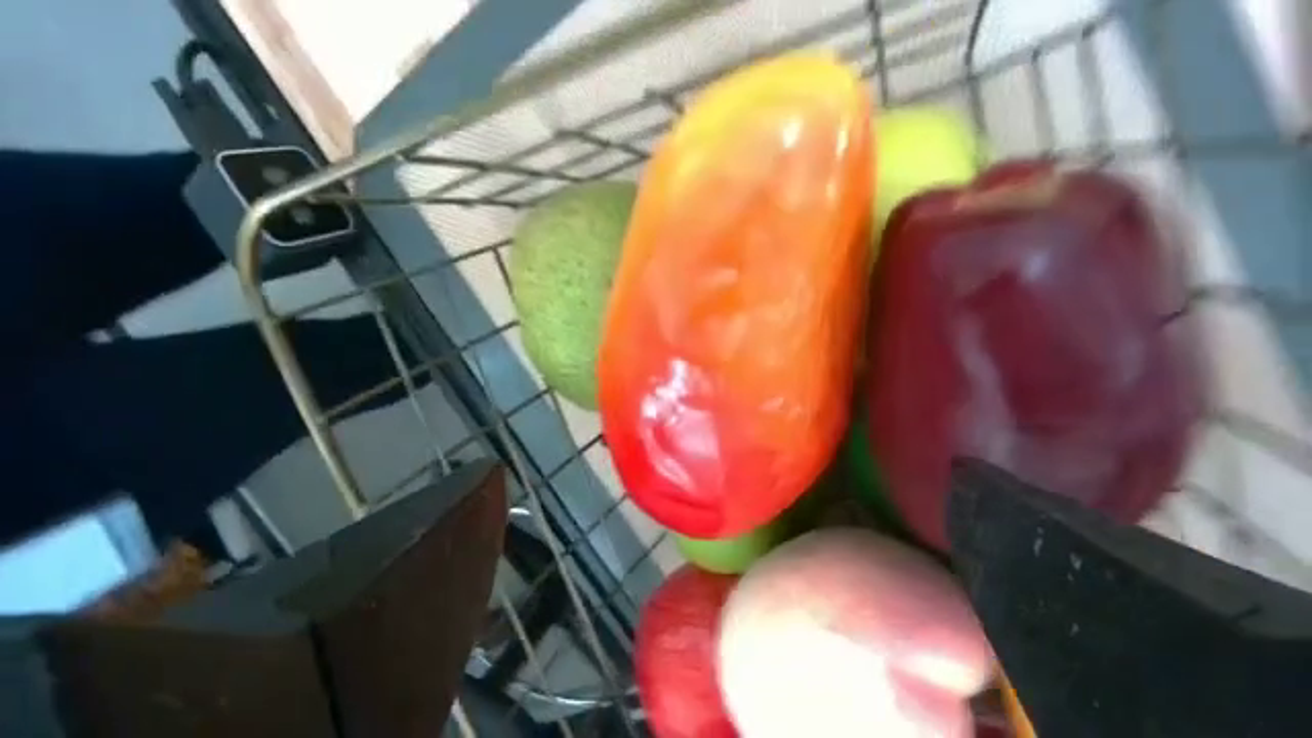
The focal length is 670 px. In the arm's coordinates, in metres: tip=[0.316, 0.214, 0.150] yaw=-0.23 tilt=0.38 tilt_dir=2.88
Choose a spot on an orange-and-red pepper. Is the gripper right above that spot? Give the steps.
Orange-and-red pepper: at (749, 308)
Spot straight below the gripper: (776, 409)
Offset right in the image ~ -0.006 m
Offset up in the image ~ 0.022 m
Image right, in the arm's axes = (cos(yaw), sin(yaw)) = (cos(-0.23), sin(-0.23)) = (0.974, -0.228)
Image up, in the arm's axes = (-sin(yaw), cos(yaw)) = (0.228, 0.974)
Move = offset right * image right + offset up * image up = -0.006 * (0.974, -0.228) + 0.022 * (0.228, 0.974) = (-0.001, 0.023) m
New position = tip + move = (0.316, 0.214) + (-0.001, 0.023) = (0.315, 0.237) m
Distance to move = sqrt((-0.001)**2 + 0.023**2) = 0.023 m
Lined up (within 0.02 m)? 0.023 >= 0.02, so no
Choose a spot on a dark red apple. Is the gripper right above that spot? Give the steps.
Dark red apple: at (1036, 351)
Spot straight below the gripper: (776, 409)
Offset right in the image ~ 0.046 m
Offset up in the image ~ 0.019 m
Image right, in the arm's axes = (cos(yaw), sin(yaw)) = (cos(-0.23), sin(-0.23)) = (0.974, -0.228)
Image up, in the arm's axes = (-sin(yaw), cos(yaw)) = (0.228, 0.974)
Move = offset right * image right + offset up * image up = 0.046 * (0.974, -0.228) + 0.019 * (0.228, 0.974) = (0.049, 0.008) m
New position = tip + move = (0.316, 0.214) + (0.049, 0.008) = (0.365, 0.222) m
Distance to move = sqrt(0.049**2 + 0.008**2) = 0.050 m
Lined up (within 0.02 m)? 0.050 >= 0.02, so no
